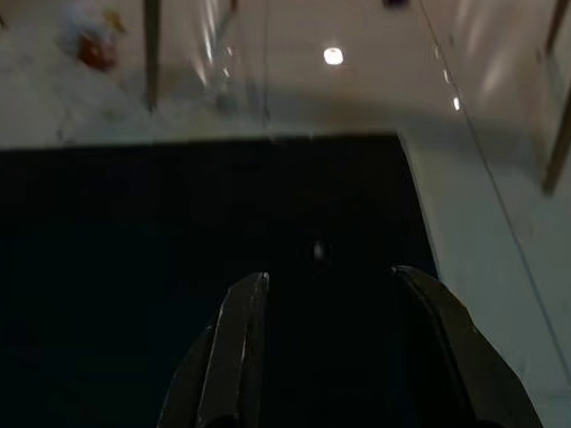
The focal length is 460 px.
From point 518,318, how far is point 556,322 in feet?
0.235

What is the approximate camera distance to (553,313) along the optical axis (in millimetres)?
845

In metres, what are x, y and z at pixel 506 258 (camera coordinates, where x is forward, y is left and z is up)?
(0.910, -0.450, -0.090)

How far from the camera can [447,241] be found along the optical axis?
3.064ft

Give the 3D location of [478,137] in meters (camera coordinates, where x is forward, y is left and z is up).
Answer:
(1.121, -0.481, 0.192)

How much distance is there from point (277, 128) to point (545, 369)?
77.4 cm

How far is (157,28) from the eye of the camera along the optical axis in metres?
1.051

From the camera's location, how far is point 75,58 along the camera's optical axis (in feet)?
4.396

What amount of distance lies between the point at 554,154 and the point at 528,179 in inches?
3.74

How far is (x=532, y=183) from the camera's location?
3.370ft

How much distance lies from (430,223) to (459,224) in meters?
0.063

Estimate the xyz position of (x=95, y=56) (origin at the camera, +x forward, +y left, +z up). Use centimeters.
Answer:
(130.4, 53.8, 44.8)

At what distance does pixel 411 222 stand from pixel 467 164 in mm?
241

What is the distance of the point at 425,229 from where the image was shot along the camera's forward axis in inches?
37.34

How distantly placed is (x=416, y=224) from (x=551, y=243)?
0.921 ft

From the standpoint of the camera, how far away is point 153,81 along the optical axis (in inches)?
45.10

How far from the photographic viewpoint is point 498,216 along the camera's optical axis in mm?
970

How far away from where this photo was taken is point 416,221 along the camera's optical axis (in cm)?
95.8
